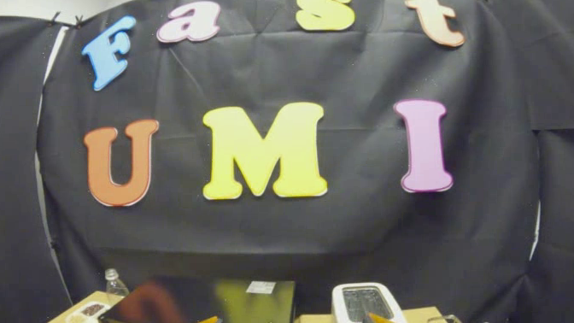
(1) Estimate the camera's range to point (467, 196). Measure in inches.
Solution: 27
(2) Give me the depth of point (85, 71). Measure in inches.
Solution: 31
(3) the depth at point (357, 289) in inches?
Solution: 20
